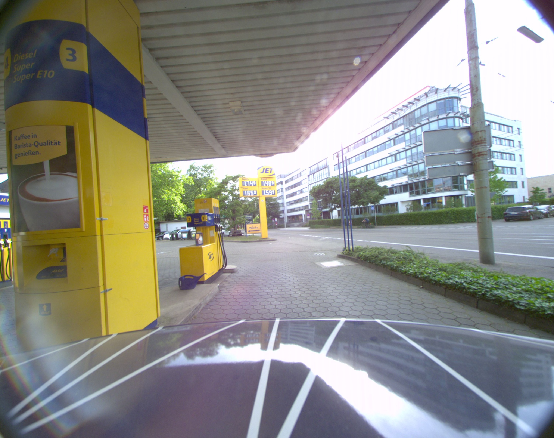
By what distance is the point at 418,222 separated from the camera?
26524 millimetres

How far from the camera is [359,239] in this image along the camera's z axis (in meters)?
16.4

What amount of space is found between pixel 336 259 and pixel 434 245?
657 cm

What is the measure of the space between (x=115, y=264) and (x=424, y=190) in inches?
1634

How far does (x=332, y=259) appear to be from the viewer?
8763 millimetres

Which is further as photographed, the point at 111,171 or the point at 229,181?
the point at 229,181

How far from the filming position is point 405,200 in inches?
1424

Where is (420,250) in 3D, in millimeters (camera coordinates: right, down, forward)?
(7457, 1532, 10166)

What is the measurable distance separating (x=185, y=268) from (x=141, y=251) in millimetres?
2210

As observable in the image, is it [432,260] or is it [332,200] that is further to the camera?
[332,200]

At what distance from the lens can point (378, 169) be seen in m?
40.9

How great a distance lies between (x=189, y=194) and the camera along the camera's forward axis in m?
56.8

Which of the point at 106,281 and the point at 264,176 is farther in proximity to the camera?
the point at 264,176

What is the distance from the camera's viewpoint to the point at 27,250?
5.73 ft

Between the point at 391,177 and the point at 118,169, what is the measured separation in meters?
45.3

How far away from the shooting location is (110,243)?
2.12 m

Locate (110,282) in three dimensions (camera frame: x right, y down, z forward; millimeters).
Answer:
(-1796, 653, 2089)

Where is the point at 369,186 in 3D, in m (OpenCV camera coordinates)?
(14.58, -5.53, 30.96)

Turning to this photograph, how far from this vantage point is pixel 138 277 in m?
2.47

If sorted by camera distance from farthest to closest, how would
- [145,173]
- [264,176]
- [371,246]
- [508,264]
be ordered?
[264,176]
[371,246]
[508,264]
[145,173]

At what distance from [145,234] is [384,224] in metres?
35.0

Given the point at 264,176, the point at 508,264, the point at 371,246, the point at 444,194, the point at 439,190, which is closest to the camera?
the point at 508,264

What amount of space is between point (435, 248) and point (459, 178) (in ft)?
18.3
